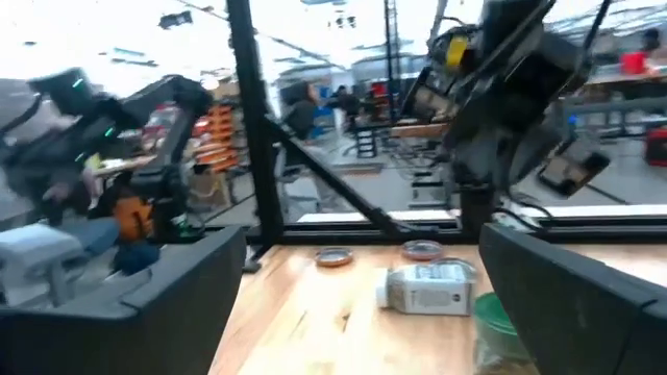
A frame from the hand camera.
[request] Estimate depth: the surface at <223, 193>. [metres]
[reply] The surface at <223, 193> sits 3.837 m from the camera.
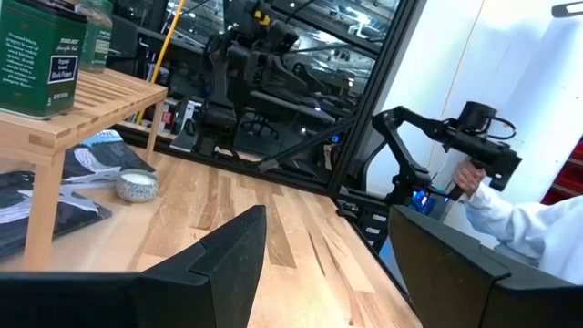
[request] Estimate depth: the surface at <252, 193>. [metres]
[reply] The surface at <252, 193> sits 0.663 m from the camera.
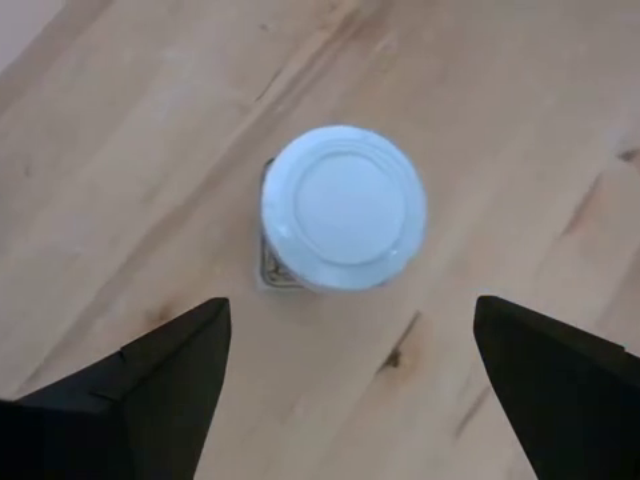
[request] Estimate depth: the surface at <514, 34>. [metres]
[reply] The surface at <514, 34> sits 0.288 m from the camera.
